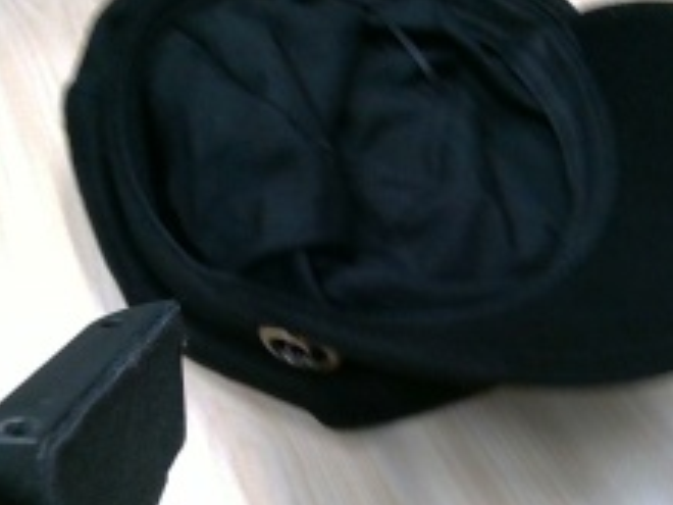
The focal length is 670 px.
Question: Quick one: pixel (396,344) or pixel (438,47), which is farther out from the camera?
Answer: pixel (438,47)

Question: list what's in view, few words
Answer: cap, brass-coloured ring, gripper part, pale wood-look surface

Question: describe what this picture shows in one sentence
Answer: A black cap lies upside down on a pale wood-look surface, with its lining showing and part of a dark gripper at the lower left.

Question: Let me know the depth of pixel (215,307). Measure in cm. Leave out the unit.
Answer: 19.8

Question: Relative to the small brass-coloured eyelet near (298,344), how far back does pixel (567,87) sit in cm? Leave out the unit.
Answer: 5.6

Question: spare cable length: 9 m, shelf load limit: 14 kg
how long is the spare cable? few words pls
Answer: 9 m

Question: Report the depth value at pixel (194,218). Measure in cm. Leave out the unit.
Answer: 21.9

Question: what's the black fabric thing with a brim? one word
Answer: Cap

